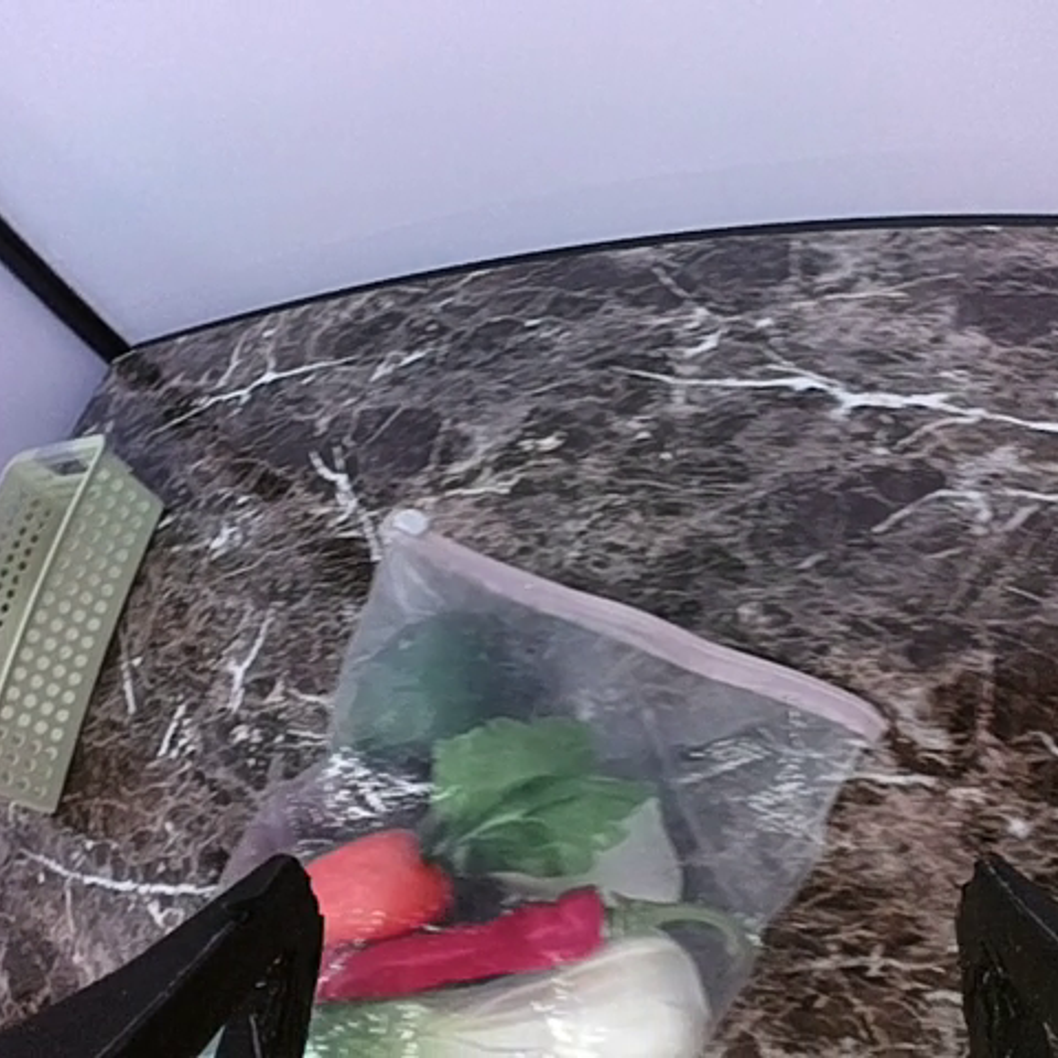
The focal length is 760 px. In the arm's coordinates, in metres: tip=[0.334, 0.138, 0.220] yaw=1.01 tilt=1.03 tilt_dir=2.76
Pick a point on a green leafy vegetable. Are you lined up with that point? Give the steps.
Green leafy vegetable: pixel (521, 805)
Spot straight below the gripper: (799, 935)
Offset right in the image ≈ -0.086 m
Offset up in the image ≈ 0.047 m
Image right, in the arm's axes = (cos(yaw), sin(yaw)) = (cos(1.01), sin(1.01)) = (0.532, 0.847)
Image up, in the arm's axes = (-sin(yaw), cos(yaw)) = (-0.847, 0.532)
Move = offset right × image right + offset up × image up = -0.086 × (0.532, 0.847) + 0.047 × (-0.847, 0.532) = (-0.086, -0.048) m
Target = tip + move = (0.334, 0.138) + (-0.086, -0.048) = (0.248, 0.090) m
Distance to move = √((-0.086)² + (-0.048)²) = 0.098 m
Lined up (within 0.02 m)? 0.098 ≥ 0.02, so no
